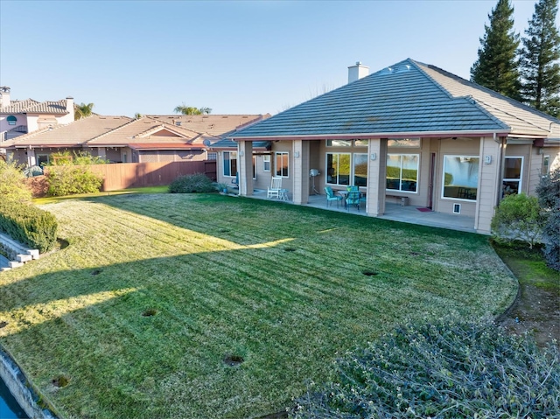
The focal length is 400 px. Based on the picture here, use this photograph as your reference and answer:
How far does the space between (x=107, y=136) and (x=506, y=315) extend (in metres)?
30.7

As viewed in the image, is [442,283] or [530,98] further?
[530,98]

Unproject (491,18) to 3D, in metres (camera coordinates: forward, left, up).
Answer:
(32.06, -16.89, 15.25)

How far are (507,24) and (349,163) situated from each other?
77.1ft

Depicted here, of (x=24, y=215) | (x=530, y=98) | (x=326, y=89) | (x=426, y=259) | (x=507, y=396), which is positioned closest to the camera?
(x=507, y=396)

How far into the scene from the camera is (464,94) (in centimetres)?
1500

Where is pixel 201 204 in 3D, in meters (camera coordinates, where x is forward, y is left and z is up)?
(18.11, 3.54, 0.24)

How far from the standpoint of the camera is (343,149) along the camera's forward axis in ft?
59.6

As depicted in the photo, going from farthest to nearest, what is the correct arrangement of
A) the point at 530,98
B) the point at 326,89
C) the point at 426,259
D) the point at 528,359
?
the point at 326,89 → the point at 530,98 → the point at 426,259 → the point at 528,359

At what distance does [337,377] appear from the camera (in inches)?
177

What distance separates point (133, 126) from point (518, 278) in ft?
102

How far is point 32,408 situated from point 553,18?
3761 cm

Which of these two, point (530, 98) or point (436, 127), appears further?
point (530, 98)

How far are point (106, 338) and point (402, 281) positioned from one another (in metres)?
5.45

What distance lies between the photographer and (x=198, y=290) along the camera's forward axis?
780 cm

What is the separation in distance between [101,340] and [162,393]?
1902 mm

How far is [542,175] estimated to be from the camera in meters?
9.53

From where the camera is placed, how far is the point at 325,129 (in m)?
15.8

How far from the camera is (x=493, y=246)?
10.4 meters

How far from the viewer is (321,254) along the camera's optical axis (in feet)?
32.4

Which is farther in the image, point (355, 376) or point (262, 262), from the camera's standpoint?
point (262, 262)

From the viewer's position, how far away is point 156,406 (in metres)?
4.53

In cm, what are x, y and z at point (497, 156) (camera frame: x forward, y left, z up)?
(1102, -598, 147)
